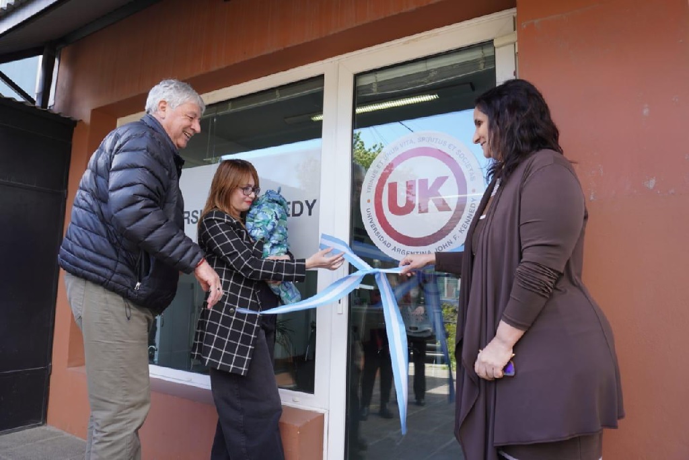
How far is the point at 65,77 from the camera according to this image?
4.45 metres

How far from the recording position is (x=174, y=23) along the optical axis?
145 inches

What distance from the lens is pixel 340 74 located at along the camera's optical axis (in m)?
2.97

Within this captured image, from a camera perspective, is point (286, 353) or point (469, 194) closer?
point (469, 194)

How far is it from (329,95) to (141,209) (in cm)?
157

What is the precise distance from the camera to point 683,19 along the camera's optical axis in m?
1.79

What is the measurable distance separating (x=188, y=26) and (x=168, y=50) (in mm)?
253

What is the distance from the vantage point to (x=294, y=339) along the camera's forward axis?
2.93 metres

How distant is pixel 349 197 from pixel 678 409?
1812mm

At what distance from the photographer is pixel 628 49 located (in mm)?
1876

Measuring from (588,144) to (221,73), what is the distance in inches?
98.8

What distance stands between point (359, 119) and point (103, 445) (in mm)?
2122

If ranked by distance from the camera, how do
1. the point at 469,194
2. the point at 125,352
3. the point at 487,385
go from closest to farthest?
the point at 487,385
the point at 125,352
the point at 469,194

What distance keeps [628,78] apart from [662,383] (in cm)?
117

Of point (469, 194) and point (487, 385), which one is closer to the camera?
point (487, 385)

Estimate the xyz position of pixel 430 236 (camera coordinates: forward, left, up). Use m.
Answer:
(2.50, -0.46, -0.03)

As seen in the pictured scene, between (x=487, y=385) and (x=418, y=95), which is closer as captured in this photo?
(x=487, y=385)

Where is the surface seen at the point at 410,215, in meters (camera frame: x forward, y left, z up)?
(2.57, -0.36, 0.08)

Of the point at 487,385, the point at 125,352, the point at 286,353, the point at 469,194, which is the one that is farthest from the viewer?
the point at 286,353

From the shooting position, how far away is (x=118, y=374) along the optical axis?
6.17ft

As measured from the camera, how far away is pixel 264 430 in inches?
87.8

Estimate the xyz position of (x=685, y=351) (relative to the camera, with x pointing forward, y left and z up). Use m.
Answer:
(1.65, -1.20, -0.43)

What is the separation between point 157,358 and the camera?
12.0 feet
